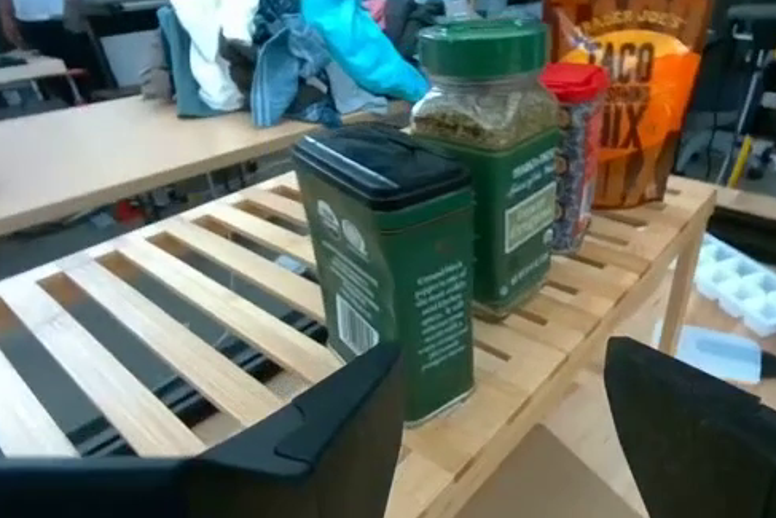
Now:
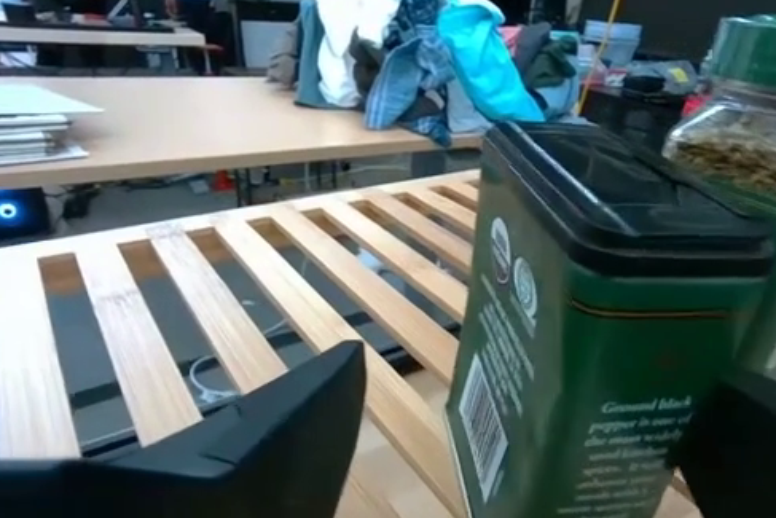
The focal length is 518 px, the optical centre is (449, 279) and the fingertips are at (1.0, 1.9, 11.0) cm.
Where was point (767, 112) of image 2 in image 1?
[456, 91]
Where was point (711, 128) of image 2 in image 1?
[430, 105]
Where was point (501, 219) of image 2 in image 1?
[321, 200]
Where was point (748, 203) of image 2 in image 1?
[456, 149]
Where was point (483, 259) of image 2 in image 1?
[318, 230]
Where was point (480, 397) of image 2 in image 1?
[350, 318]
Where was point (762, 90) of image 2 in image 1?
[449, 79]
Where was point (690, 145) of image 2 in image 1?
[422, 118]
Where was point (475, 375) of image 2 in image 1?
[341, 306]
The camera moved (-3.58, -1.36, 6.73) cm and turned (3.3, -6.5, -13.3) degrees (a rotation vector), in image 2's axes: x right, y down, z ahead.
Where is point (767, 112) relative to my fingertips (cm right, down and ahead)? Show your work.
In image 1: (456, 91)
Lens distortion: small
Without the rotation = (456, 91) rotated by (-3.3, 6.5, 13.3) degrees = (553, 135)
Disparity in x = 553 - 767 = -214 px
Pixels from centre = 553 - 449 = 104 px
Depth = (focal length * move right - pixels from centre * move ahead) / disparity = (518 * (-3.58) - 104 * 6.73) / (-214) = (-1854.44 - 699.92) / (-214) = -2554.36 / (-214) = 11.9 cm
Right of the camera = (x - centre x) * depth / focal length = (767 - 449) * 11.9 / 518 = 7.3 cm
Down from the camera = (y - centre y) * depth / focal length = (112 - 279) * 11.9 / 518 = -3.8 cm
Offset = (right, down, depth) - fingertips = (7.3, -3.8, 11.9) - (1.0, 1.9, 11.0) = (6.3, -5.7, 0.9) cm
If I closed now, would that point be between the fingertips? no
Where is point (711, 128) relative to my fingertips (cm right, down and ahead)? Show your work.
In image 1: (430, 105)
Lens distortion: small
Without the rotation = (430, 105) rotated by (-3.3, 6.5, 13.3) degrees = (525, 143)
Disparity in x = 525 - 711 = -186 px
Pixels from centre = 525 - 449 = 76 px
Depth = (focal length * move right - pixels from centre * move ahead) / disparity = (518 * (-3.58) - 76 * 6.73) / (-186) = (-1854.44 - 511.48) / (-186) = -2365.92 / (-186) = 12.7 cm
Right of the camera = (x - centre x) * depth / focal length = (711 - 449) * 12.7 / 518 = 6.4 cm
Down from the camera = (y - centre y) * depth / focal length = (128 - 279) * 12.7 / 518 = -3.7 cm
Offset = (right, down, depth) - fingertips = (6.4, -3.7, 12.7) - (1.0, 1.9, 11.0) = (5.4, -5.6, 1.7) cm
If I closed now, would that point be between the fingertips? no
